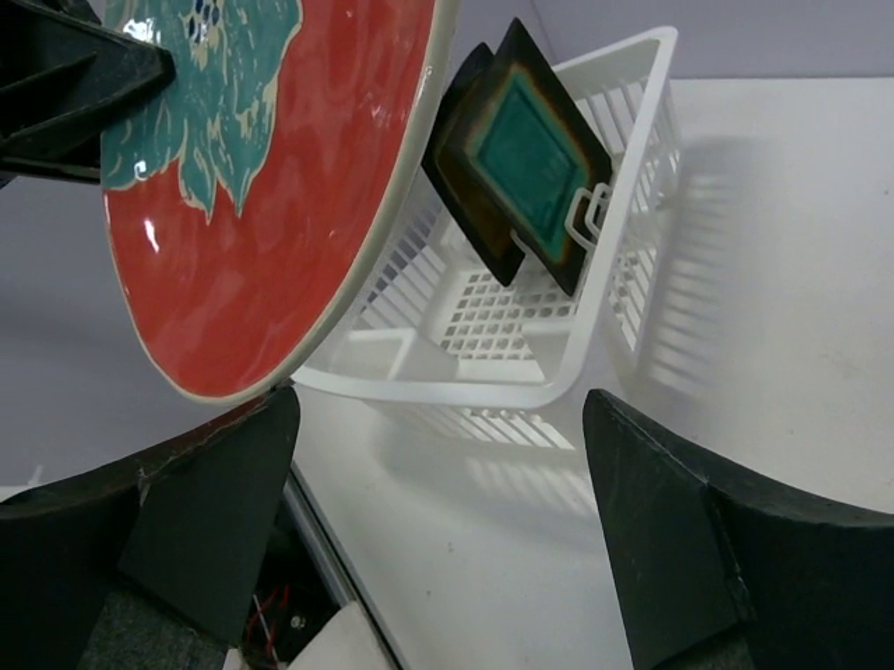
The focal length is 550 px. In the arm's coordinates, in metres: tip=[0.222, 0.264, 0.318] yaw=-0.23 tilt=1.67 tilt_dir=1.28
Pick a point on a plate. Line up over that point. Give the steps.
Plate: pixel (266, 182)
Going straight down, the gripper lands at: (437, 401)
Error right in the picture ≈ -0.025 m
Error up in the picture ≈ 0.054 m
Picture right, in the arm's axes = (cos(yaw), sin(yaw)) = (cos(-0.23), sin(-0.23)) = (0.974, -0.228)
Picture up, in the arm's axes = (-sin(yaw), cos(yaw)) = (0.228, 0.974)
Move = error right × picture right + error up × picture up = -0.025 × (0.974, -0.228) + 0.054 × (0.228, 0.974) = (-0.012, 0.058) m
New position = tip + move = (0.222, 0.264) + (-0.012, 0.058) = (0.210, 0.322) m
Length of the move = √((-0.012)² + 0.058²) = 0.059 m
Lined up already (within 0.02 m)? 0.059 ≥ 0.02, so no
